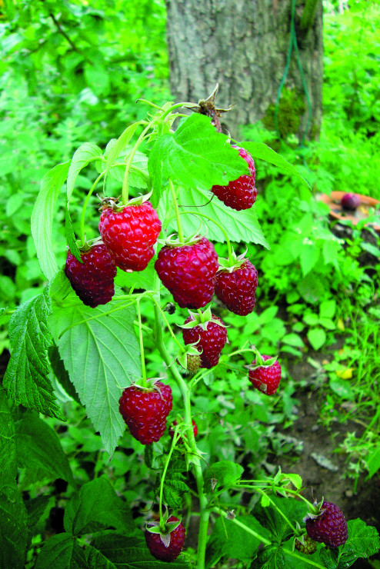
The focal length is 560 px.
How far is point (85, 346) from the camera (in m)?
0.220
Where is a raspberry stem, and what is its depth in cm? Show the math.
Position in the image: (176, 211)
Edges: (169, 178), (182, 242)
Apparent size = √((182 - 169)² + (242 - 178)²) = 65 px
Real size ≈ 2.1 cm
Depth = focal length · real size / apparent size = 560 · 2.1 / 65 = 18.1 cm
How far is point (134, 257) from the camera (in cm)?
16.5
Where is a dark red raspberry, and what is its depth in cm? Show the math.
Position in the image: (188, 272)
Edges: (184, 245), (195, 307)
Apparent size = √((195 - 184)² + (307 - 245)²) = 63 px
Real size ≈ 1.9 cm
Depth = focal length · real size / apparent size = 560 · 1.9 / 63 = 16.9 cm
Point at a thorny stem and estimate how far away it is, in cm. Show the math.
Position in the image: (141, 345)
Edges: (138, 298), (145, 387)
Apparent size = √((145 - 138)² + (387 - 298)²) = 89 px
Real size ≈ 3.2 cm
Depth = focal length · real size / apparent size = 560 · 3.2 / 89 = 20.1 cm
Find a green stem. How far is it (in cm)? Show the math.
Position in the image: (189, 438)
Edges: (157, 302), (203, 567)
Apparent size = √((203 - 157)² + (567 - 302)²) = 269 px
Real size ≈ 11.1 cm
Depth = focal length · real size / apparent size = 560 · 11.1 / 269 = 23.1 cm
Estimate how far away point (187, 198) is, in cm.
21.1
